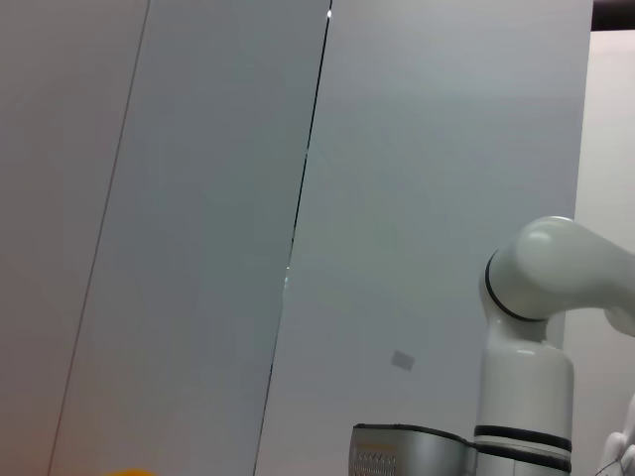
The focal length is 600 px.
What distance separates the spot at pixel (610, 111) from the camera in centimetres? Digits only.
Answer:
261.0
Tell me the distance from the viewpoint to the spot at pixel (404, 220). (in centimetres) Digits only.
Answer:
88.0
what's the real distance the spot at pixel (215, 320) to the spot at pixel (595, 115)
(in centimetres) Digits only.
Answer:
239.3
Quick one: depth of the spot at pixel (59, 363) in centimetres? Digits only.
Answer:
53.6
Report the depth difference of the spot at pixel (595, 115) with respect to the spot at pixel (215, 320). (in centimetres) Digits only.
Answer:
187.3
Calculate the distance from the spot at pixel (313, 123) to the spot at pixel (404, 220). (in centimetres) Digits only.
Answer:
21.9
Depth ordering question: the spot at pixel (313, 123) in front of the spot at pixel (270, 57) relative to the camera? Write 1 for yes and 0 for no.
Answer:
0
